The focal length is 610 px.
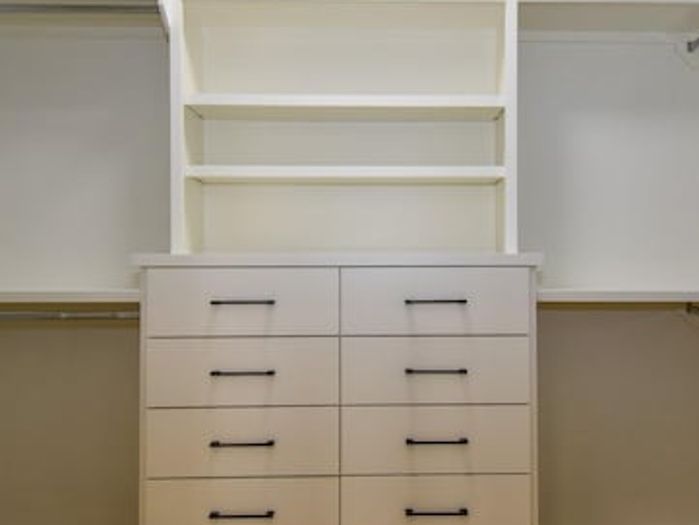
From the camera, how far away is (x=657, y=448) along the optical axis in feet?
7.33

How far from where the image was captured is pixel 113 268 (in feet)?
7.63

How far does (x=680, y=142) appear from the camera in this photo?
222cm

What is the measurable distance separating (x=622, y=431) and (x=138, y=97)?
221 cm

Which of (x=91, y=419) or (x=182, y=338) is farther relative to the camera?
(x=91, y=419)

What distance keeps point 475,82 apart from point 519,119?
223 mm

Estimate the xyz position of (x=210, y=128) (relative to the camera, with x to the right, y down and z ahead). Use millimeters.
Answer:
(-504, -490, 2260)

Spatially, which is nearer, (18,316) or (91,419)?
(18,316)

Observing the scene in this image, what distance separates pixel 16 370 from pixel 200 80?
4.16 ft

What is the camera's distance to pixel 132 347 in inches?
91.6

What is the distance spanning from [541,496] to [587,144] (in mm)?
1338

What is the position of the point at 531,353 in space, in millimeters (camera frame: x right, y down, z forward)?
(525, 261, 1716)

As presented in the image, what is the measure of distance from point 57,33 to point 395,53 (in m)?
1.25

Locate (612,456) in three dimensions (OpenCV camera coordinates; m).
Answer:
(1.00, 0.73, 2.24)

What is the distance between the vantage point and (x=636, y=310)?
223cm

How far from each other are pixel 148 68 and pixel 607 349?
2.02 metres

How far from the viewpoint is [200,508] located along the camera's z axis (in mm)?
1730

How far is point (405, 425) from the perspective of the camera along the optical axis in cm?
172

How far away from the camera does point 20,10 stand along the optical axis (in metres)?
2.03

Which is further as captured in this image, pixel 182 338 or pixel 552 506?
pixel 552 506

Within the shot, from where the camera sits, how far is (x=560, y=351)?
7.39 ft
